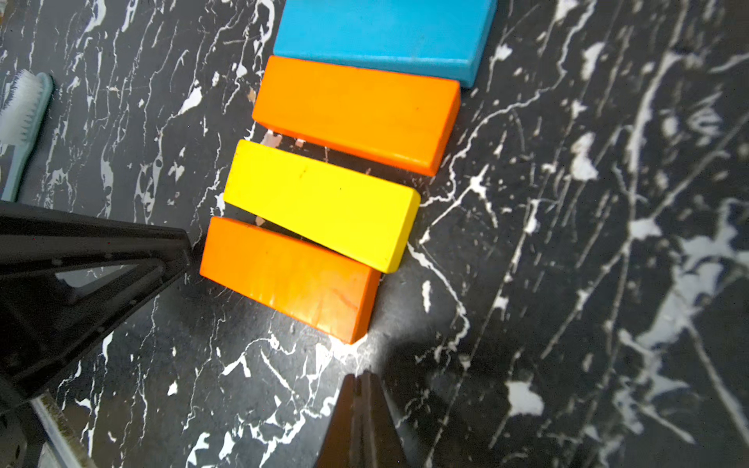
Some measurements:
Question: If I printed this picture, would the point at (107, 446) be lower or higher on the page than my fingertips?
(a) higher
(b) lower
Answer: b

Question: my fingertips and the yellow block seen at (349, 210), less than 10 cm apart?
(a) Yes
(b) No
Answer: a

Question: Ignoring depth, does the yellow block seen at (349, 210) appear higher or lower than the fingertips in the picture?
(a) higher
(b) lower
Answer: a

